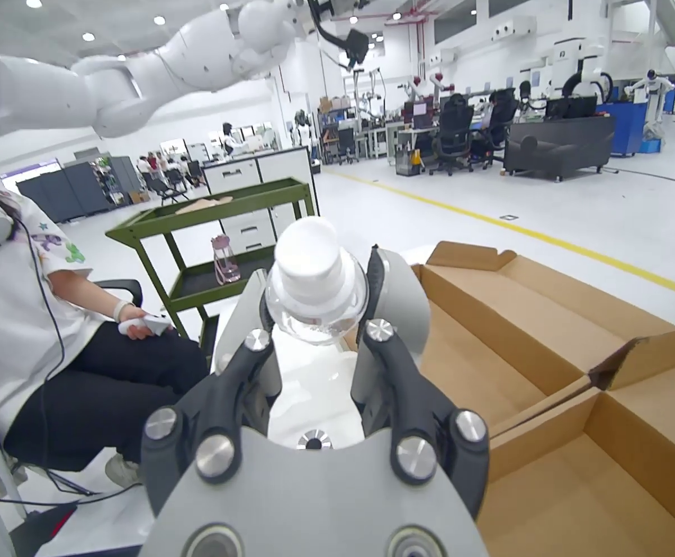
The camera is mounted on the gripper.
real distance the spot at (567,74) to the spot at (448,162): 1.61 metres
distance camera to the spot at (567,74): 2.61 metres
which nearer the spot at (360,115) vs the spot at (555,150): The spot at (555,150)
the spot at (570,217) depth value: 1.96 metres
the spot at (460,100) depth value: 3.44 metres
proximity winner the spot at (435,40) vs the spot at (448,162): The spot at (448,162)
